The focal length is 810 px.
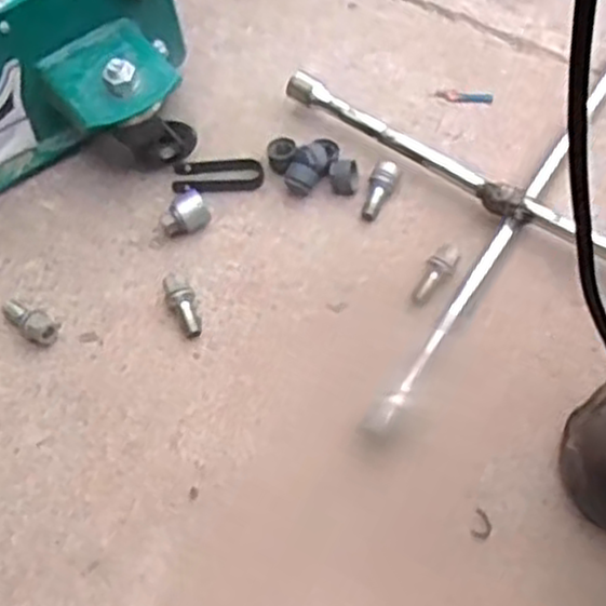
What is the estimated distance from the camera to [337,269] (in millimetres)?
643

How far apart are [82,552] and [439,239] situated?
354mm

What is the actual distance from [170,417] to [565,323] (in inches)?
11.81

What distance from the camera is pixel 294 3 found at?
2.586 ft

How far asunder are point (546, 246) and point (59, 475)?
40.0 cm

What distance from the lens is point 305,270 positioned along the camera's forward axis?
642 millimetres

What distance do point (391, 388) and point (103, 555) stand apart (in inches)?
9.15

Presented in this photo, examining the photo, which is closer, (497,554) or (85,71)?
(497,554)

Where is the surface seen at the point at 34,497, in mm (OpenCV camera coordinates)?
(-188, 136, 571)

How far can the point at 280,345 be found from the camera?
0.612 metres

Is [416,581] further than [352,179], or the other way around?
[352,179]

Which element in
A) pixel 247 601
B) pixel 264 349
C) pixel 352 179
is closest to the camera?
pixel 247 601

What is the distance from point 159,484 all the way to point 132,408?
0.061 m

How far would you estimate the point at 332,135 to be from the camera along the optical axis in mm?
715

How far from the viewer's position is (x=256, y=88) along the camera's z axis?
738mm

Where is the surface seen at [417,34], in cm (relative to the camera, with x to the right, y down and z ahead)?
(10.7, -25.1, 76.5)

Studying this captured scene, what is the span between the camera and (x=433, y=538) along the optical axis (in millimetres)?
539

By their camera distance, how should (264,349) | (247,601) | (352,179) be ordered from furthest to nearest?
(352,179) > (264,349) > (247,601)

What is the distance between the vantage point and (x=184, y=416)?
58.6 centimetres

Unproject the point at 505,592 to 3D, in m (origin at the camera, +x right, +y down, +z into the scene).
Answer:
(0.131, 0.188, 0.521)

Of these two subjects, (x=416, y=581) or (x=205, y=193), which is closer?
(x=416, y=581)

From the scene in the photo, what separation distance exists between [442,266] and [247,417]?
18.7cm

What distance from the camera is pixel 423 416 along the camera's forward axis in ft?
1.915
